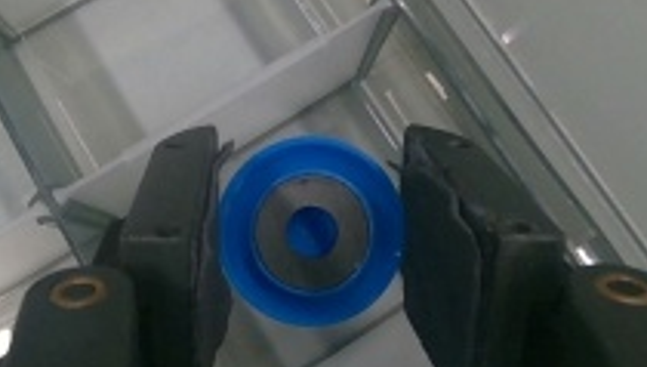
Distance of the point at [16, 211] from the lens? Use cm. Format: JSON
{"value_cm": 14.0}
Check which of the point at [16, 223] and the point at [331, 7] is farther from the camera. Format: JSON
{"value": "point at [331, 7]"}
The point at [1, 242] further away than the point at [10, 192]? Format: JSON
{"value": false}
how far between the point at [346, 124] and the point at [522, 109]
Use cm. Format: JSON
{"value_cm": 3.8}
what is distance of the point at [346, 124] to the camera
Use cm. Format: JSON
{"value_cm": 14.8}
